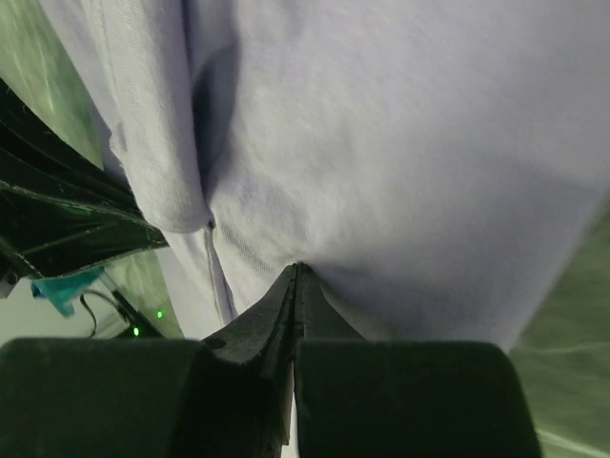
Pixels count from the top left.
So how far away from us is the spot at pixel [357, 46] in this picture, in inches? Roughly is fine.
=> 3 inches
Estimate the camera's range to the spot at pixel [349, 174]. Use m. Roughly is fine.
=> 0.11 meters
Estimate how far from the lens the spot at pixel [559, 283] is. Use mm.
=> 79 millimeters
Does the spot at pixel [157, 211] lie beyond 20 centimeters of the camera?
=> no
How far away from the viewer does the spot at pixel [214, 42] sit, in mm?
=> 114 millimeters
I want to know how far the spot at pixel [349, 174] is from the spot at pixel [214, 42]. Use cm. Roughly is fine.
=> 6 centimeters
